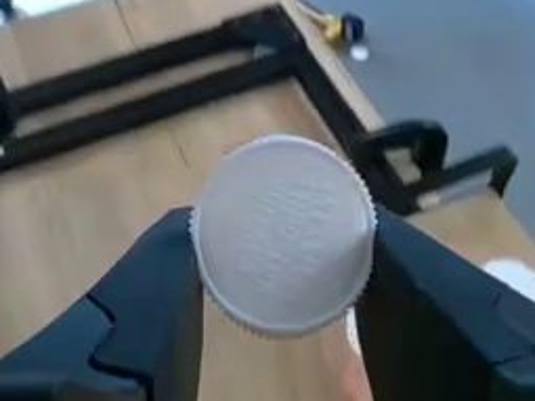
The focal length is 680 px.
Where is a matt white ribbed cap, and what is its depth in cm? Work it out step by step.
Position in the image: (282, 210)
Opposite edges: (216, 167), (351, 303)
Span in the image = √((351 - 216)² + (303 - 167)²) = 192 px
Actual span ≈ 2.6 cm
Distance = focal length × actual span / span in the image = 680 × 2.6 / 192 = 9.2 cm
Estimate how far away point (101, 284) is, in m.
0.078
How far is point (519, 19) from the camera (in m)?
1.836
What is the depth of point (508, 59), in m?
1.751
